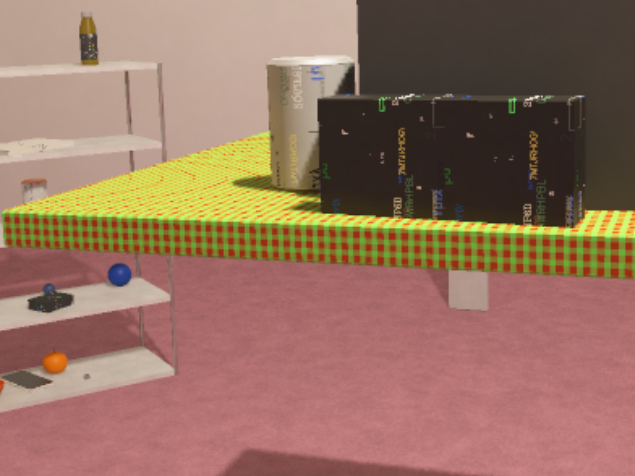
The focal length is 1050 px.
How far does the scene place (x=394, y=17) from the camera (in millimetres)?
768

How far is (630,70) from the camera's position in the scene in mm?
724

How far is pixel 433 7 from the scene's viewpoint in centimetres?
75.7

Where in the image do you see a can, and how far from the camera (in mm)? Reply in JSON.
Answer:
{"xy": [300, 115], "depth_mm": 848}

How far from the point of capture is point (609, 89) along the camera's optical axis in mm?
732

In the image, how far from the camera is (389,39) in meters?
0.772

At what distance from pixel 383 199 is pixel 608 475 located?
5.376 ft

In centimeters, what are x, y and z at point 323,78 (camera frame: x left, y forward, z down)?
(-0.5, 84.1, -13.0)

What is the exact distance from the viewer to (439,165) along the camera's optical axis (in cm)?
72.8

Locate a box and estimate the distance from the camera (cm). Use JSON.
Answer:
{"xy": [454, 157], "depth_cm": 72.2}

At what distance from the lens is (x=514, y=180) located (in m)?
0.706

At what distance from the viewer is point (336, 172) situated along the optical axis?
2.506 ft

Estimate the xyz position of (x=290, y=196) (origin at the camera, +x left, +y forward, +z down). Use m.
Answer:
(0.022, 0.852, -0.034)
